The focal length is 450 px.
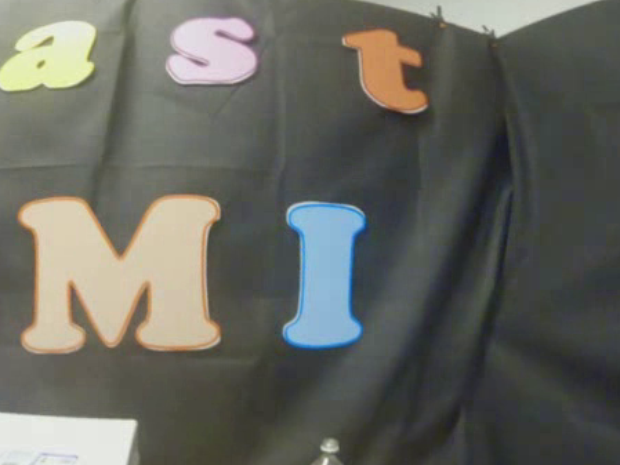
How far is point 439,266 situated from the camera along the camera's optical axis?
0.89m

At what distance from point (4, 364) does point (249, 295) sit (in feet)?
1.63

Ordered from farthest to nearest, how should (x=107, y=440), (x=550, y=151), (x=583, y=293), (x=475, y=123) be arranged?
(x=475, y=123)
(x=550, y=151)
(x=583, y=293)
(x=107, y=440)

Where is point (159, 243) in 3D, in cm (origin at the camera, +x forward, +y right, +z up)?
(78.2, -27.5, -1.8)

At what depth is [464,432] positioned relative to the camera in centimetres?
86.2

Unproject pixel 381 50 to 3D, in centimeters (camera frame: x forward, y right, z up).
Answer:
(99.8, 19.8, 51.7)

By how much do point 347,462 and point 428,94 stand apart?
0.96 m

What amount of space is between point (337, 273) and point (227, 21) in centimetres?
70.9

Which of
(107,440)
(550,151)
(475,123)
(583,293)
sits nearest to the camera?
(107,440)

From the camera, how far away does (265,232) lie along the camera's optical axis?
0.84 meters

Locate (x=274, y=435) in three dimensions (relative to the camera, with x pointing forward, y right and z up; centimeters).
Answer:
(77.6, -5.8, -44.6)

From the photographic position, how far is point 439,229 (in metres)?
0.91

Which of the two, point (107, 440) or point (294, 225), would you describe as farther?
point (294, 225)

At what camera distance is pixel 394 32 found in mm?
1029

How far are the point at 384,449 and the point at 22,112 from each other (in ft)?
3.63

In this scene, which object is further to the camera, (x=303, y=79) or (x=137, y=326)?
(x=303, y=79)

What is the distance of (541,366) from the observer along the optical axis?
754 millimetres

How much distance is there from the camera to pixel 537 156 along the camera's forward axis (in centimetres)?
87.9

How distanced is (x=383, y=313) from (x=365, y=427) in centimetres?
26.5

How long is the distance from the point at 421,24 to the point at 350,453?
121.6 centimetres

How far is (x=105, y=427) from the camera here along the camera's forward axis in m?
0.50

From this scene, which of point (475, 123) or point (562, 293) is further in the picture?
point (475, 123)

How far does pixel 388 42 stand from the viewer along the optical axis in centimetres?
100.9
